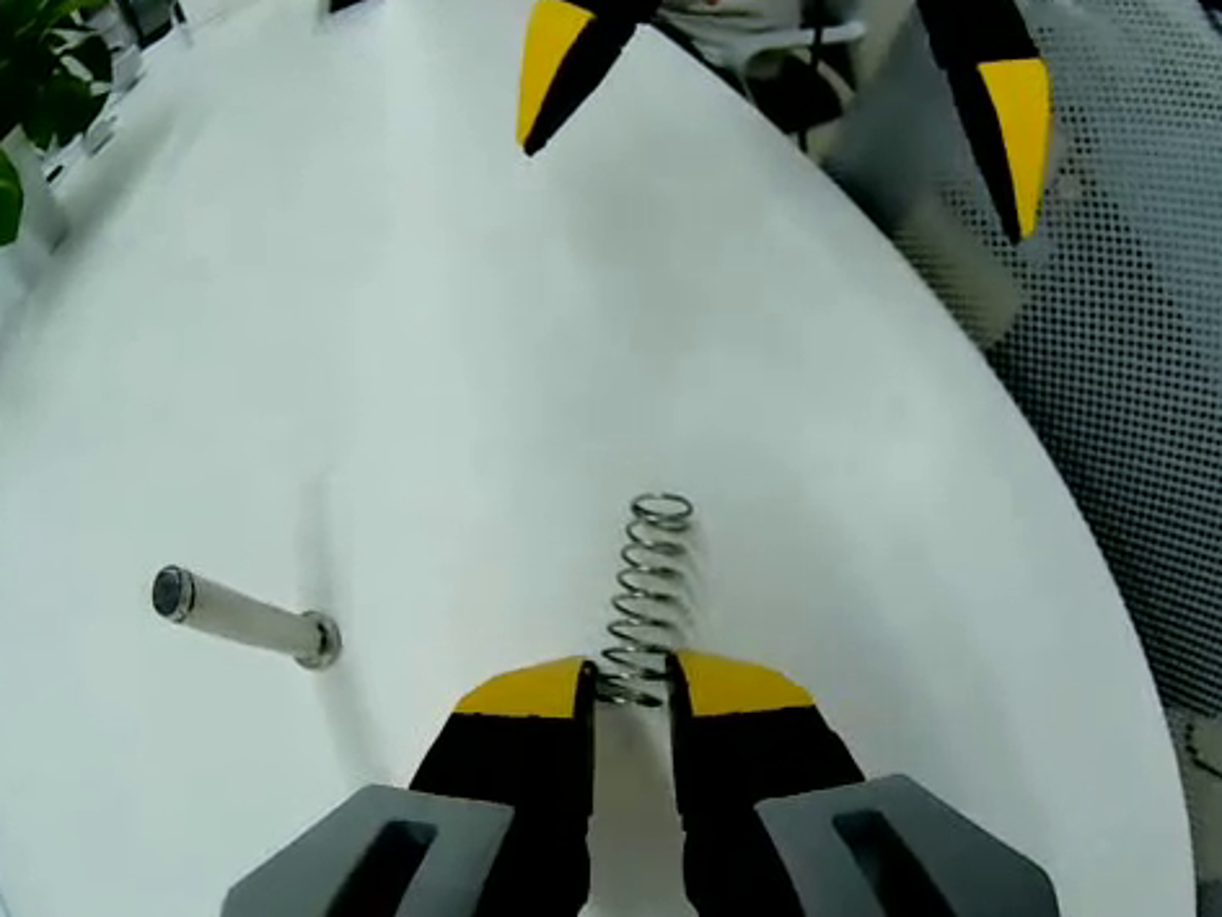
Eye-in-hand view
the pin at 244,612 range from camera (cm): 9
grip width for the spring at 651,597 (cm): 2
